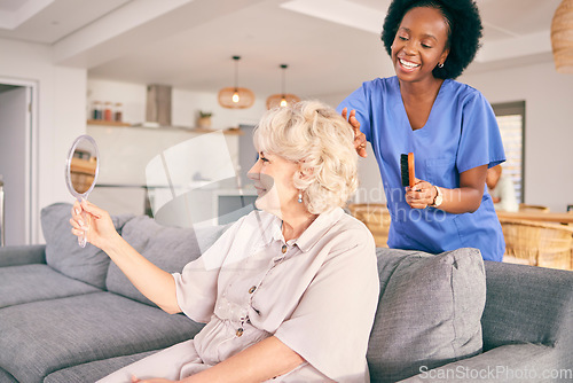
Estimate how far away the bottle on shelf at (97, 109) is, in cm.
792.2
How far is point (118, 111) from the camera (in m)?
8.20
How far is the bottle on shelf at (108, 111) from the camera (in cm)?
803.1
